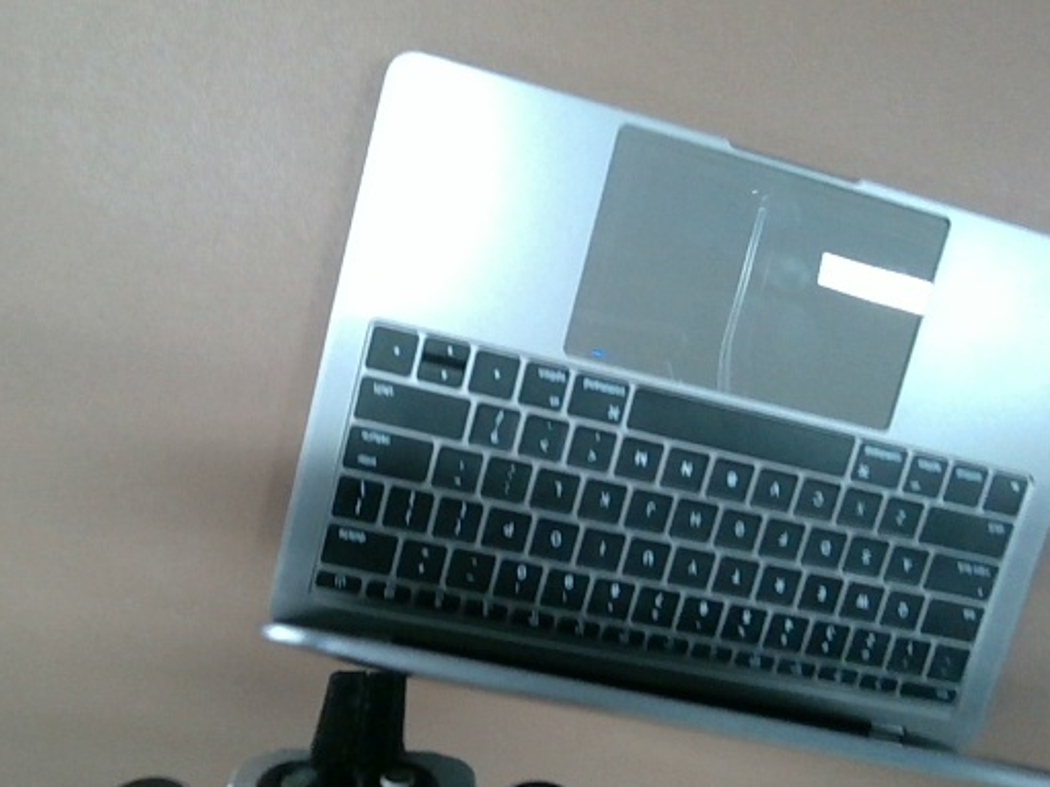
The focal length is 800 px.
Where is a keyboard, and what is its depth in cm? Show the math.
Position in the image: (535, 498)
Edge pixels: (640, 660), (701, 400)
Span in pixels = √((701 − 640)² + (660 − 400)²) = 267 px
Physical span ≈ 10.5 cm
Distance from the camera = focal length × physical span ÷ span in pixels = 800 × 10.5 ÷ 267 = 31.5 cm
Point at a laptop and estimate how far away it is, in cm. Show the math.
Position in the image: (685, 432)
Edge pixels: (663, 717), (778, 162)
Span in pixels = √((778 − 663)² + (717 − 162)²) = 567 px
Physical span ≈ 21.7 cm
Distance from the camera = focal length × physical span ÷ span in pixels = 800 × 21.7 ÷ 567 = 30.6 cm
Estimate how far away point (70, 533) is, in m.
0.29
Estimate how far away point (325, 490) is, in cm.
29.0
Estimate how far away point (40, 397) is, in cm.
28.0
